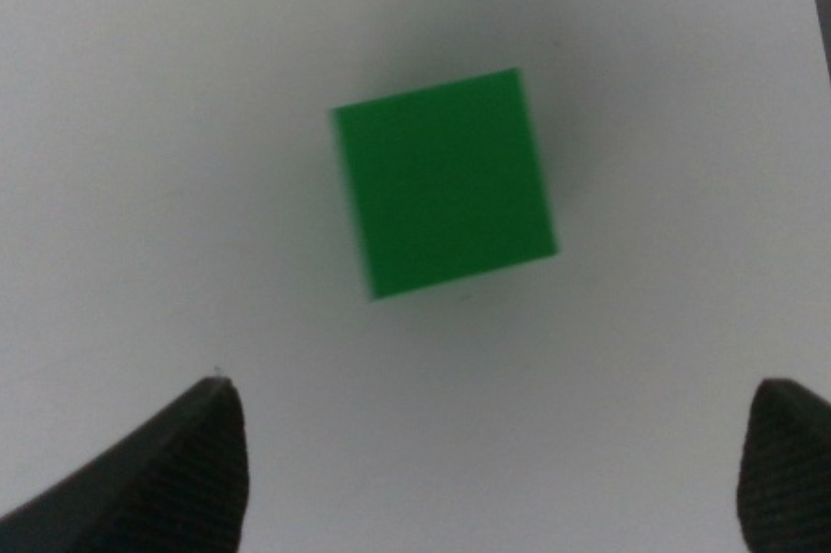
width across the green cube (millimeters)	49
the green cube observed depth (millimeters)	204
